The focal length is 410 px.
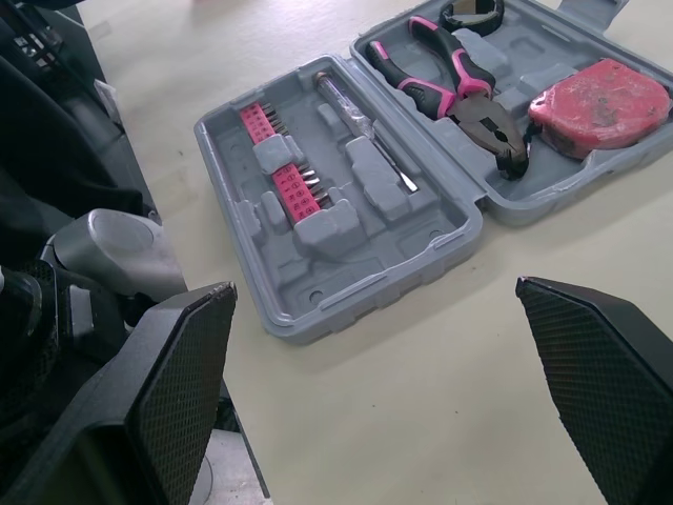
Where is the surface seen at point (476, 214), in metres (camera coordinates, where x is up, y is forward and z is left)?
(0.020, 0.206, -0.067)

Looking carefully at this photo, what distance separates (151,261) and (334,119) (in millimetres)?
234

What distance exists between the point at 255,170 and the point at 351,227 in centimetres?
8.9

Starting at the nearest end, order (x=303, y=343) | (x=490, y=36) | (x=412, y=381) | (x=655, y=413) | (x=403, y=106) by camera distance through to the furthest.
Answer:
(x=655, y=413), (x=412, y=381), (x=303, y=343), (x=403, y=106), (x=490, y=36)

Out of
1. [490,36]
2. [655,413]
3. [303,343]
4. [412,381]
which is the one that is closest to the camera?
[655,413]

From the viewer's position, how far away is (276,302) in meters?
0.211

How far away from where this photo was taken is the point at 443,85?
0.901 ft

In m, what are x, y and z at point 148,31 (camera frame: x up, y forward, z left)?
(0.253, 0.468, 0.218)

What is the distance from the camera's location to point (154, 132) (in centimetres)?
35.2

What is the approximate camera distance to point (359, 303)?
0.196 meters

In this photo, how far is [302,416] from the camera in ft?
0.618

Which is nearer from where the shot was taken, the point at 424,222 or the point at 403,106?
the point at 424,222

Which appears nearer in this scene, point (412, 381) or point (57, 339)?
point (412, 381)

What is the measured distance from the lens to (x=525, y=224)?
21.1 cm

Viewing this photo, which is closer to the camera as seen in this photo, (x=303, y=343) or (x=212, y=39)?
(x=303, y=343)

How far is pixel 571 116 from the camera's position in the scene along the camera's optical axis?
22.0cm

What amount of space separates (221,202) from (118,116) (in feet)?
0.811

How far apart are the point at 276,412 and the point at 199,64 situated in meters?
0.342

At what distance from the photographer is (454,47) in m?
0.279

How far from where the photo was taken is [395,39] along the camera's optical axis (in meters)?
0.316

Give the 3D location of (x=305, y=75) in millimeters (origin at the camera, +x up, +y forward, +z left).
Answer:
(133, 310, 26)

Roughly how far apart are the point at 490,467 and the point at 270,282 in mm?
132

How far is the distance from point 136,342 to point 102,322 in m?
0.273
